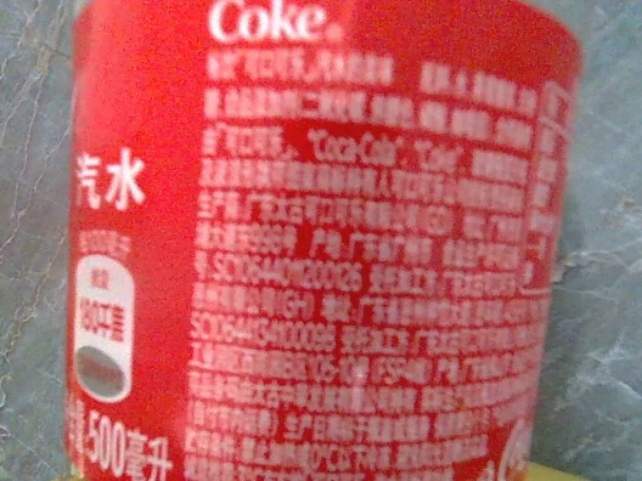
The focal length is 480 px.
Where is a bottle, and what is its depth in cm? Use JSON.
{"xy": [317, 188], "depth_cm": 4.5}
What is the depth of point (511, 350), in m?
0.05
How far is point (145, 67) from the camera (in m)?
0.05
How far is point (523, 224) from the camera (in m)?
0.05
